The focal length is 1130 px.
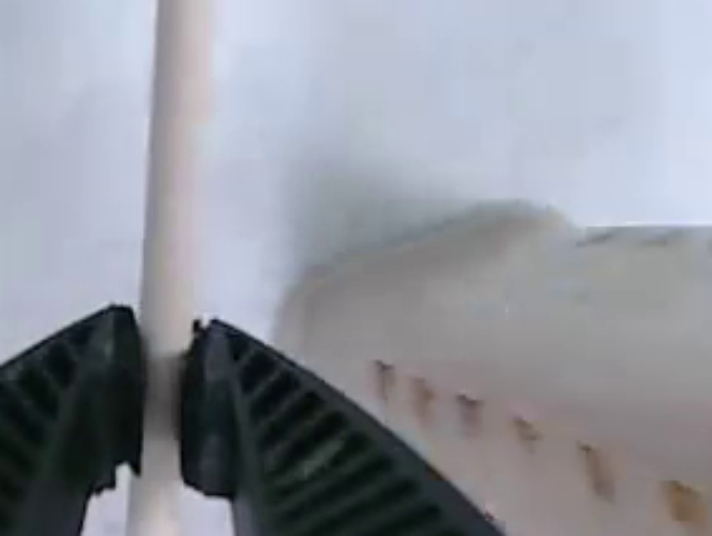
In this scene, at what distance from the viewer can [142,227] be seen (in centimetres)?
21.8

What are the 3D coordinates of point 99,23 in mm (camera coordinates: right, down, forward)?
(-49, -47, 210)

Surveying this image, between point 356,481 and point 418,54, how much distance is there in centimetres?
14.6

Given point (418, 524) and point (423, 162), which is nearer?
point (418, 524)

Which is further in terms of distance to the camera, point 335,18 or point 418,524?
point 335,18

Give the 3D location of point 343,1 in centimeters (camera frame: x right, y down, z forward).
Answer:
(-0.2, -5.4, 22.7)

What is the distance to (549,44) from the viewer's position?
0.803ft

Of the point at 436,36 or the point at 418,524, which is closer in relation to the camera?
the point at 418,524

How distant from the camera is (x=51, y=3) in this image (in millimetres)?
206

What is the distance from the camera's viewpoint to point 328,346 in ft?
0.726

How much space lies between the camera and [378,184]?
235 millimetres

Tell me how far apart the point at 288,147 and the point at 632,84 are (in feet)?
0.259

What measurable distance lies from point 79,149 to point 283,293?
0.165 ft

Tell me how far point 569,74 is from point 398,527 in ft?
0.550

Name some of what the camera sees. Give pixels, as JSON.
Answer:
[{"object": "basket", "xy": [685, 386]}]

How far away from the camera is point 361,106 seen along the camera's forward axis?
0.759 ft

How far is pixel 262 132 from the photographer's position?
0.737 ft

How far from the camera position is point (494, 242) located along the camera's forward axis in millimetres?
227
